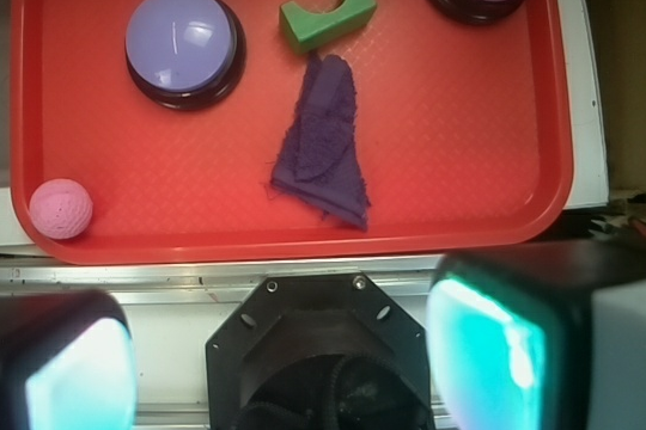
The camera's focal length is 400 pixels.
[request] How wide is the ball seen at [60, 209] where the fingers would close on it?
[reply] 0.040 metres.
[request] What's the camera depth reading for the ball seen at [60, 209]?
[reply] 0.254 metres.
